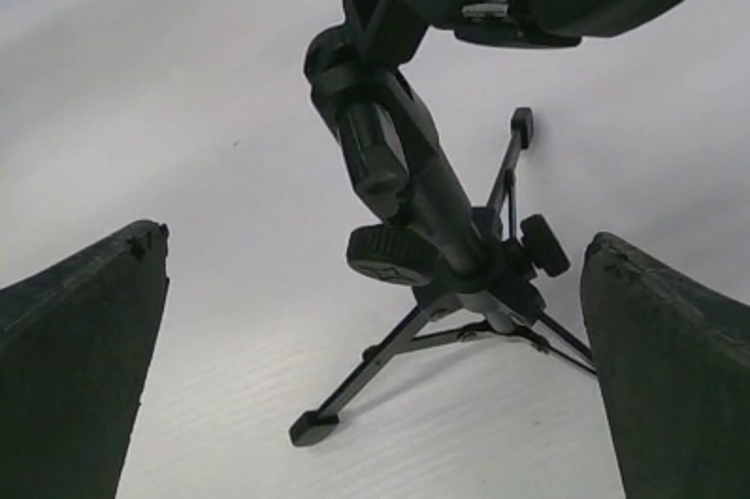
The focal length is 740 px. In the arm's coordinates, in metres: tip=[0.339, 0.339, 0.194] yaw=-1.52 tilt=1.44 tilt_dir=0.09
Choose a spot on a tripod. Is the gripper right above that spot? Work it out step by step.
Tripod: at (475, 273)
Going straight down, the gripper lands at: (401, 285)
Gap right in the picture ≈ 0.007 m
Gap up in the picture ≈ 0.025 m
Picture right, in the arm's axes = (cos(yaw), sin(yaw)) = (cos(-1.52), sin(-1.52)) = (0.051, -0.999)
Picture up, in the arm's axes = (-sin(yaw), cos(yaw)) = (0.999, 0.051)
Move = gap right · picture right + gap up · picture up = 0.007 · (0.051, -0.999) + 0.025 · (0.999, 0.051) = (0.025, -0.006) m
Target = tip + move = (0.339, 0.339) + (0.025, -0.006) = (0.364, 0.333) m
Distance to move = √(0.025² + (-0.006)²) = 0.026 m
Lined up (within 0.02 m)? 0.026 ≥ 0.02, so no
